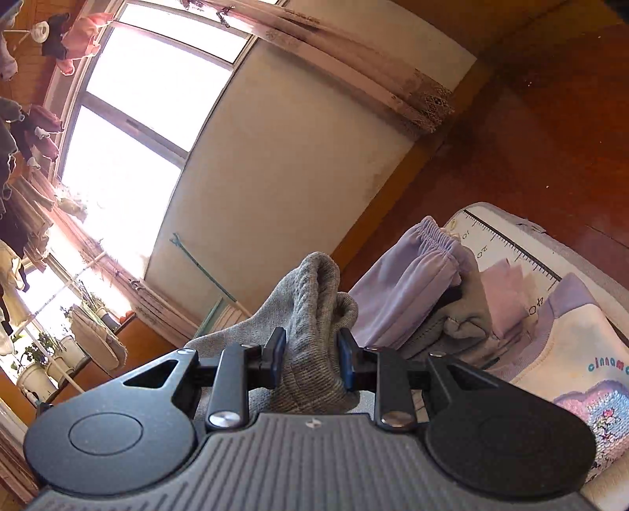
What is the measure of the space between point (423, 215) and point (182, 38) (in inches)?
63.25

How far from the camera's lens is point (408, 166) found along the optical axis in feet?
3.951

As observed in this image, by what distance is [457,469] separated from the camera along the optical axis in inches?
1.55

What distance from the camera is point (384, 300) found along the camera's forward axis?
0.361 meters

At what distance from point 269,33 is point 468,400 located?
1.367 meters

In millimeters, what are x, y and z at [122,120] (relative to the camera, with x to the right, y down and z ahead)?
(-1243, -955, 1493)

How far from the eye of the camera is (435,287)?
0.921 ft

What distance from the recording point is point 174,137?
147.9cm

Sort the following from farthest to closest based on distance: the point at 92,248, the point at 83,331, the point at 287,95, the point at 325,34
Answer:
1. the point at 92,248
2. the point at 83,331
3. the point at 287,95
4. the point at 325,34

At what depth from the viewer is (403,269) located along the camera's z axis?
335 millimetres

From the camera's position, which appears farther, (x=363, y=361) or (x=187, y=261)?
(x=187, y=261)

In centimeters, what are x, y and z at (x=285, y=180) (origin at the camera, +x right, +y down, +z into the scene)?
(-11.1, -39.3, 134.2)

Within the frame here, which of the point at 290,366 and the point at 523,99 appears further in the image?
the point at 523,99

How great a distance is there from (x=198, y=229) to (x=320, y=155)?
2.510 feet

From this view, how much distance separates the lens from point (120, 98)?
1.426 m

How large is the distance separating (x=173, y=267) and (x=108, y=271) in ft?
1.955

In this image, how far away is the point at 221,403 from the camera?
0.062 meters

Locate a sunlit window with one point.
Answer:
[130,130]
